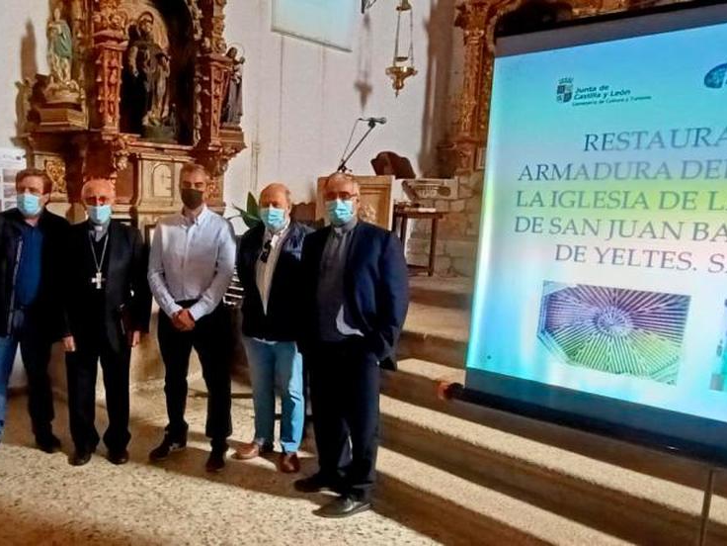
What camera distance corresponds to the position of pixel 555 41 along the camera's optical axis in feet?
4.46

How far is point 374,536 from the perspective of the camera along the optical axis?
2.27 m

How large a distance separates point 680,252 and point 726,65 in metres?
0.35

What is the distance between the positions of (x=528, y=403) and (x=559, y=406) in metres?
0.07

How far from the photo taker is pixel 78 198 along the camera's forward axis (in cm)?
353

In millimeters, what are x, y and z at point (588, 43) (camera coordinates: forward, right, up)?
(1319, 470, 485)

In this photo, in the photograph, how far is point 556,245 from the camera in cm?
140

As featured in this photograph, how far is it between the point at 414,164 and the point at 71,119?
3.66 metres

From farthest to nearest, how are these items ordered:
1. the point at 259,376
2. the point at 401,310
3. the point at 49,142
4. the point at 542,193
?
the point at 49,142 > the point at 259,376 > the point at 401,310 > the point at 542,193

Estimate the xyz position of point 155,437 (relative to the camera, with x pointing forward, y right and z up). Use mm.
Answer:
(3025, -1073, -846)

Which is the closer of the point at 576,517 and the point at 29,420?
the point at 576,517

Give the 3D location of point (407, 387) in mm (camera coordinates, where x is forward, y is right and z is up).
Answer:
(3130, 218, -586)

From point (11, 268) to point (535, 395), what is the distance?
2.19 meters

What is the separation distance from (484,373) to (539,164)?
522mm

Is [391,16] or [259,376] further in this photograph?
[391,16]

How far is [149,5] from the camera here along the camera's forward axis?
3908 mm

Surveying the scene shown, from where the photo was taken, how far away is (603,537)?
2.20 m

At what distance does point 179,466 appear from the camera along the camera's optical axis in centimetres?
271

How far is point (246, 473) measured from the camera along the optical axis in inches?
106

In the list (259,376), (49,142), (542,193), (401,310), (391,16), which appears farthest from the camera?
(391,16)

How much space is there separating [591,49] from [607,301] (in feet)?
1.75

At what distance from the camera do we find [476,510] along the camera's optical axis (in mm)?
2344

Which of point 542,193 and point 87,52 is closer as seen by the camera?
point 542,193
